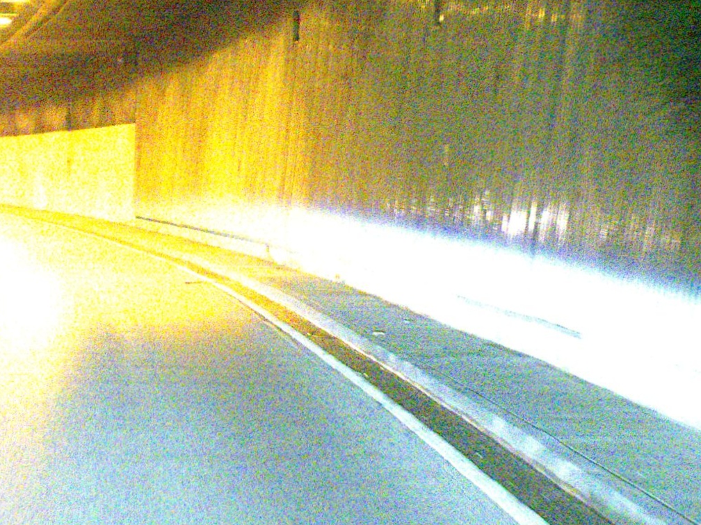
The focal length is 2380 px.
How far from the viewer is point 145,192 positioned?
2440 inches

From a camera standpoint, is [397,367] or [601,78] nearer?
[601,78]

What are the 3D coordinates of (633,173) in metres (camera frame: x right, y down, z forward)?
(1.79, -0.56, 15.20)

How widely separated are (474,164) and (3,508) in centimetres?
1132

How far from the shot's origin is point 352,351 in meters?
21.5

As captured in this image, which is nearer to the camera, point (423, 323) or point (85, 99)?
point (423, 323)

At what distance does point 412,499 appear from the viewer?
11.6 m

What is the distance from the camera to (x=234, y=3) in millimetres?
45426

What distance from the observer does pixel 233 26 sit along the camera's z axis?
1824 inches

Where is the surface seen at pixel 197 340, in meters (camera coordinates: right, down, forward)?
(-1.45, 0.74, 22.58)

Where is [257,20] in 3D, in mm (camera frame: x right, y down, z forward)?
(-1668, -4325, 42699)

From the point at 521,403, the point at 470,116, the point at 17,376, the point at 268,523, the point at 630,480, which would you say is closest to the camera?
the point at 268,523

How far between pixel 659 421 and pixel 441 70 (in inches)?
394

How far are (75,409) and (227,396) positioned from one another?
4.86ft

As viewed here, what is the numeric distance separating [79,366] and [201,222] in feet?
104

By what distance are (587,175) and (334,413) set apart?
250 cm

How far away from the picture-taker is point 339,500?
1157cm

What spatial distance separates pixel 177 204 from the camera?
180 ft

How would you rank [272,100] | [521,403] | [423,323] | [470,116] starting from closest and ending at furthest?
[521,403]
[470,116]
[423,323]
[272,100]

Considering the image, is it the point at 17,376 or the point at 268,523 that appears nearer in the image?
the point at 268,523

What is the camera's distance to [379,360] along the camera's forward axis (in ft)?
67.0

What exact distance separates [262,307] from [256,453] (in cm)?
1445

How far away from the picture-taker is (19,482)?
11.9 meters
